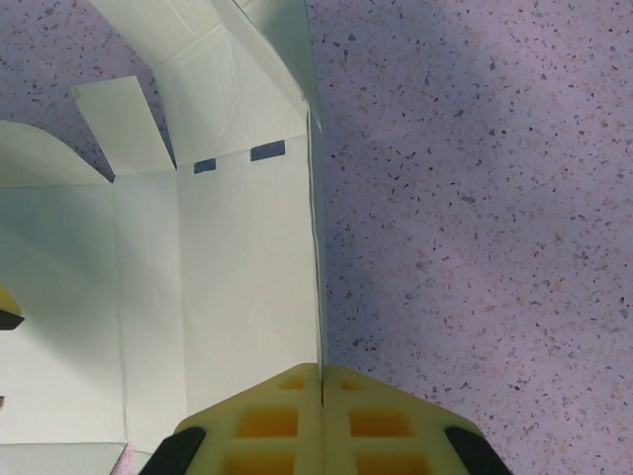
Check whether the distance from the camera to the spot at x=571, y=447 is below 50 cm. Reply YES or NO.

YES

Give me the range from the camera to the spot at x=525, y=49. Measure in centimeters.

20.9 cm

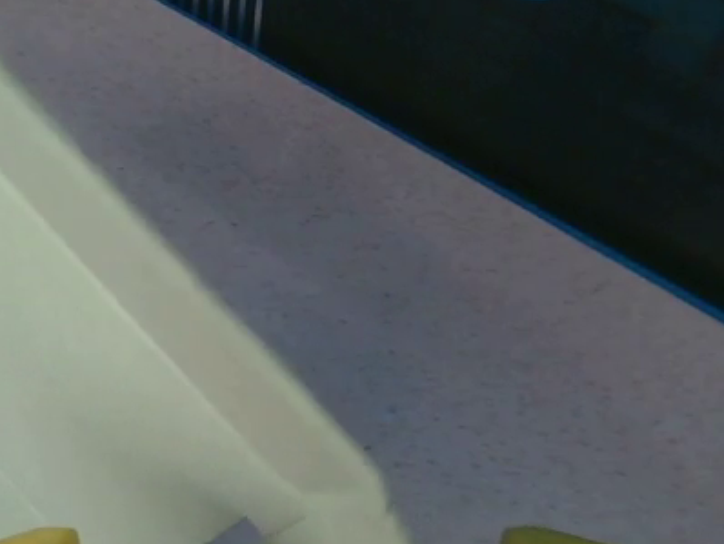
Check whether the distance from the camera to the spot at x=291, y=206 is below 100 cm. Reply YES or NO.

YES

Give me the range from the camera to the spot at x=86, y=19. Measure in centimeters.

63.8 cm

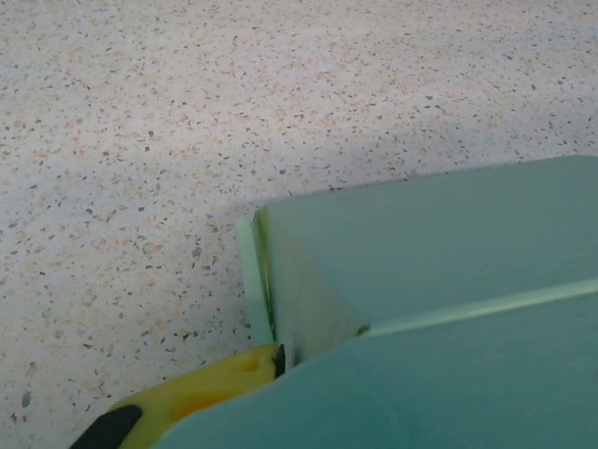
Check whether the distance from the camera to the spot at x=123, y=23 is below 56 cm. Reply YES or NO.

YES

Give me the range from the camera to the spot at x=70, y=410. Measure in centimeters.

14.6 cm

